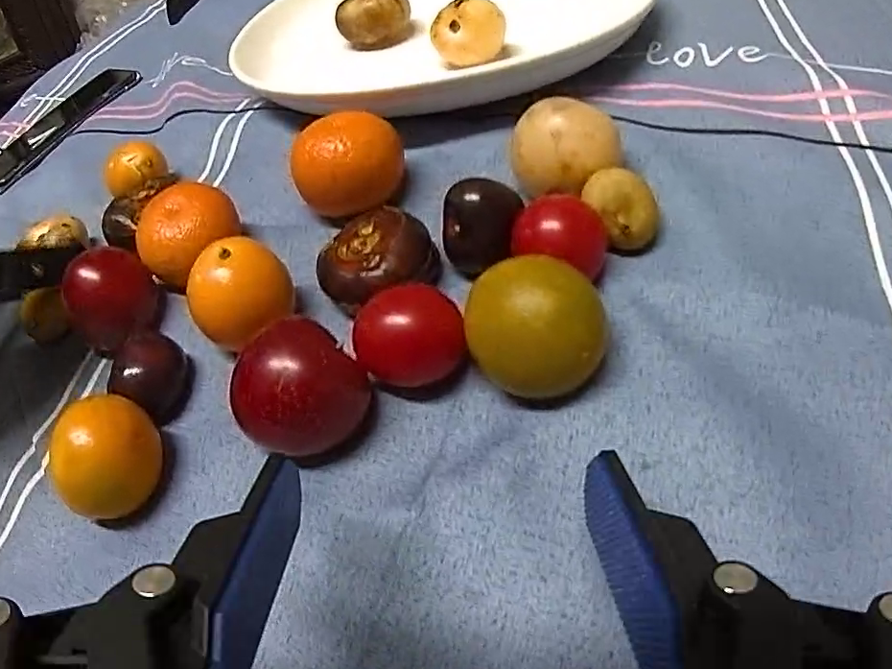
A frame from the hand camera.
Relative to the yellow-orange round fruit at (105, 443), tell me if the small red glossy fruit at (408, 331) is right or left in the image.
right
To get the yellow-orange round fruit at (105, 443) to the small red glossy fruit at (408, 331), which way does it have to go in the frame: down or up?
up
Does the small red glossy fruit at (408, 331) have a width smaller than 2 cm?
no
